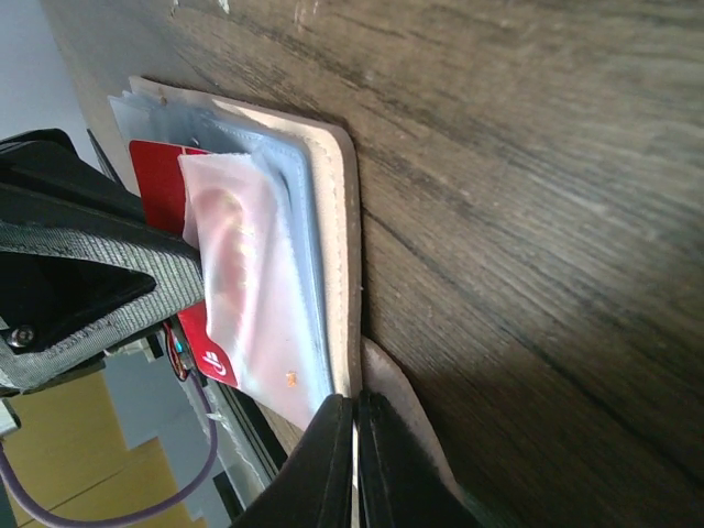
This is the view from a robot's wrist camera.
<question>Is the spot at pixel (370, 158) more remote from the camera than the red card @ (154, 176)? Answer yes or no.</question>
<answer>No</answer>
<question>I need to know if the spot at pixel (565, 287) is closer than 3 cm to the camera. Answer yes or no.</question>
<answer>No</answer>
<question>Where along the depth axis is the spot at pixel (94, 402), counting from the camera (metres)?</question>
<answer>3.583 m</answer>
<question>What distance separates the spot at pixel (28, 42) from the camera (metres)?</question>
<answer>0.486 m</answer>
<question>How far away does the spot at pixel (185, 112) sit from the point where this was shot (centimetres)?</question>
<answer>12.5 cm</answer>
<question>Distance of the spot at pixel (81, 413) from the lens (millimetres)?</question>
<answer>3420 mm</answer>
